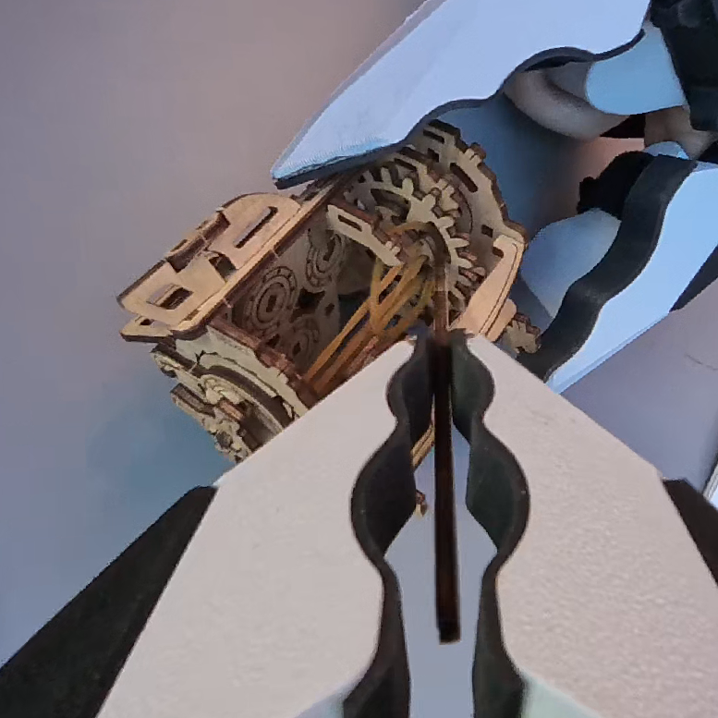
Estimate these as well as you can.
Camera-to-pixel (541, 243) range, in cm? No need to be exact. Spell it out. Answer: Twenty-four centimetres
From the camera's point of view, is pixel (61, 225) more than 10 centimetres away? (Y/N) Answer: Y
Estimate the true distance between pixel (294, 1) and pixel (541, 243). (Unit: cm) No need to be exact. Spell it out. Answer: Twelve centimetres
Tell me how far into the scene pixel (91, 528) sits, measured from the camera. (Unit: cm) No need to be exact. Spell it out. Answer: Twenty centimetres
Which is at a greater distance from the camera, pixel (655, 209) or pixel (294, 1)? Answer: Pixel (294, 1)
